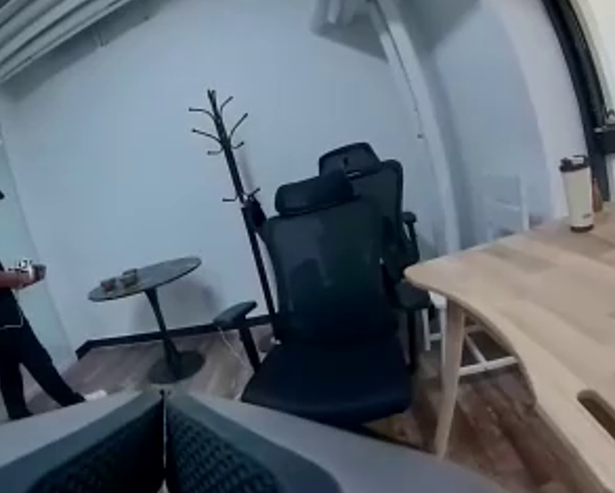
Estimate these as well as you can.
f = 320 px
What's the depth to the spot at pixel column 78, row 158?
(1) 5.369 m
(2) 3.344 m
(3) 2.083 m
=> (3) 2.083 m
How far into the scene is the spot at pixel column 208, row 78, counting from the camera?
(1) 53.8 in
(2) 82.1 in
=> (2) 82.1 in
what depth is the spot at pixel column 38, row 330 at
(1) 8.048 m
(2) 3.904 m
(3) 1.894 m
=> (3) 1.894 m
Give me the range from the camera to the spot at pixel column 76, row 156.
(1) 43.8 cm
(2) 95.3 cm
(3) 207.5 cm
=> (3) 207.5 cm
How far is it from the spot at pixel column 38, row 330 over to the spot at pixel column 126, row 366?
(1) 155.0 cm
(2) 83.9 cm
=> (2) 83.9 cm
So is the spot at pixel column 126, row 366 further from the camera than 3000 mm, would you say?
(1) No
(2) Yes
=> (1) No
